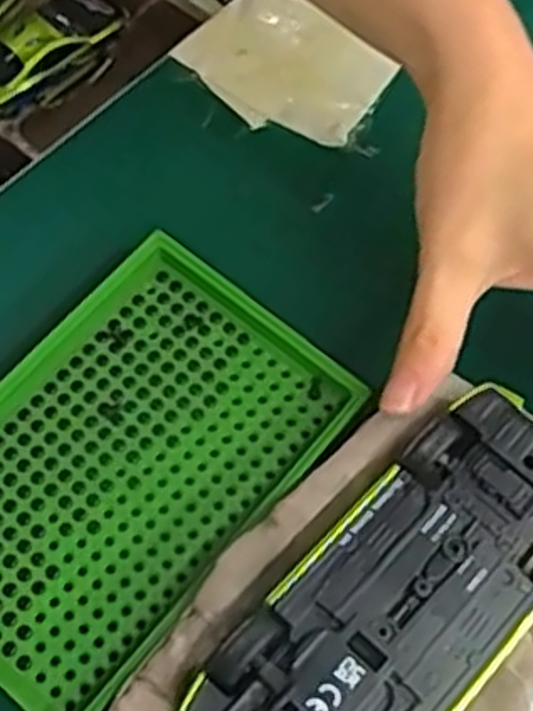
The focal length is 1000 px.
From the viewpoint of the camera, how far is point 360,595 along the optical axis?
0.854 feet

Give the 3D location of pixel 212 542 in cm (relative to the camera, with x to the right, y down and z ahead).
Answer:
(-1.6, 5.7, 30.5)

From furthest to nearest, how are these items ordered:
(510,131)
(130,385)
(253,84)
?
(253,84) → (130,385) → (510,131)

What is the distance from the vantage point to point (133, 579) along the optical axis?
0.300 metres

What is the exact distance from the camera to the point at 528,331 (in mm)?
338

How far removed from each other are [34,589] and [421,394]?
0.127 metres

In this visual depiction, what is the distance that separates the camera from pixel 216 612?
274mm

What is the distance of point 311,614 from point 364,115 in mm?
205

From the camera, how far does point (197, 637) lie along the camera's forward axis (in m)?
0.274

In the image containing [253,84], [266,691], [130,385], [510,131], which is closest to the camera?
[266,691]

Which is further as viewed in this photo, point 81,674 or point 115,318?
point 115,318

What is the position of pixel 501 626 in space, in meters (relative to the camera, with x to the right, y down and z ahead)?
(0.060, 0.069, 0.261)

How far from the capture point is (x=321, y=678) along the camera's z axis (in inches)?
9.85

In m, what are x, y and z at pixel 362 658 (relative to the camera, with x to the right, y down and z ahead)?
(0.024, 0.075, 0.252)

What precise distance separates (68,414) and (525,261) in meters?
0.147

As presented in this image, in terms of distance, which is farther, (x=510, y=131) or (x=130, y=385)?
(x=130, y=385)

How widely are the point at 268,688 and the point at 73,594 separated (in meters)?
0.074

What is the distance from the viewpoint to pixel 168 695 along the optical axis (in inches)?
10.47

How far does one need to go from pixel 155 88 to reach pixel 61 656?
8.58 inches

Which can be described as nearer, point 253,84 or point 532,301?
point 532,301

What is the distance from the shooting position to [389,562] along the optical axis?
0.264 m

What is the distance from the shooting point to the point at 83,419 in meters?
0.318

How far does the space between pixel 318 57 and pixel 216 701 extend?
0.826 ft
